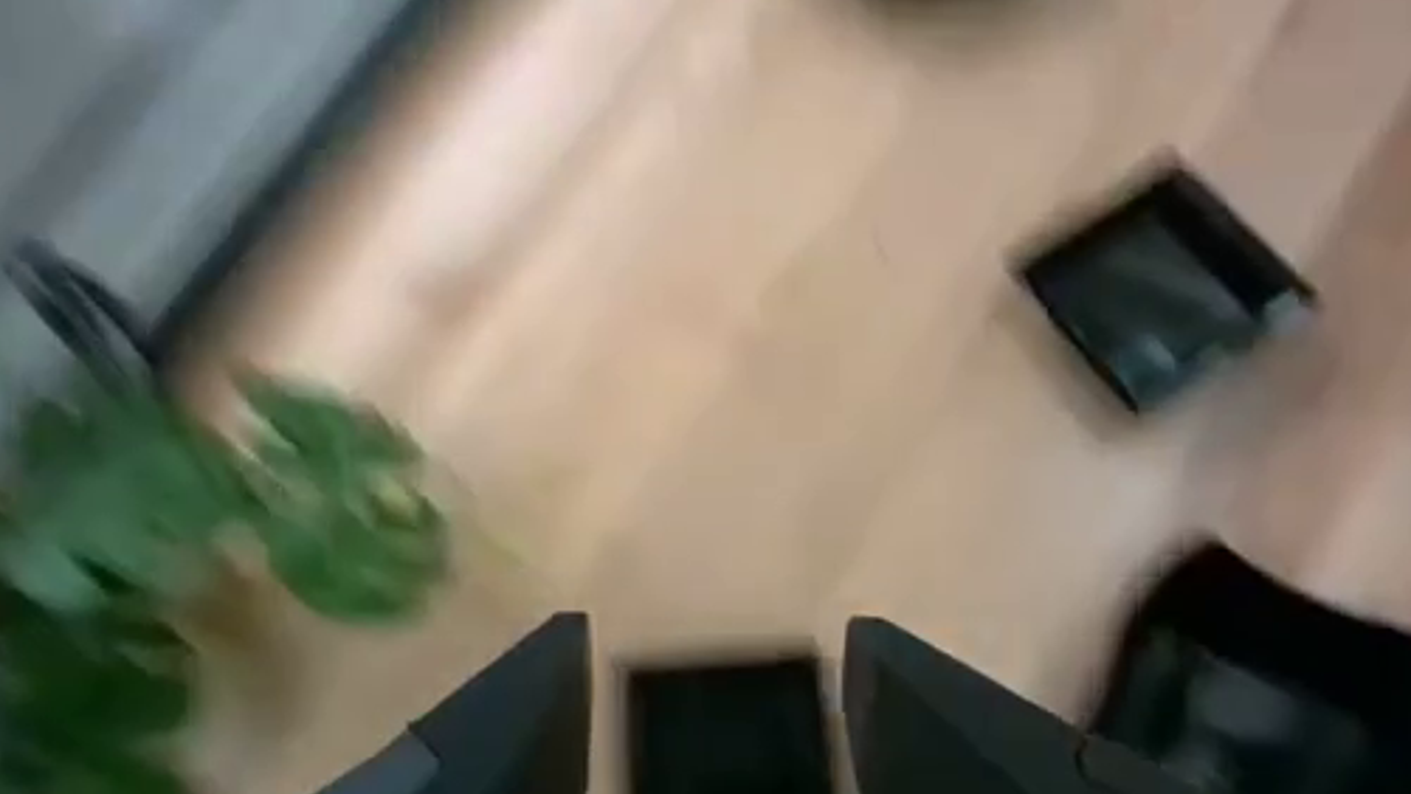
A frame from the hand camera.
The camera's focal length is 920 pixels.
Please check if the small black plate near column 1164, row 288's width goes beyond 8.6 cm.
no
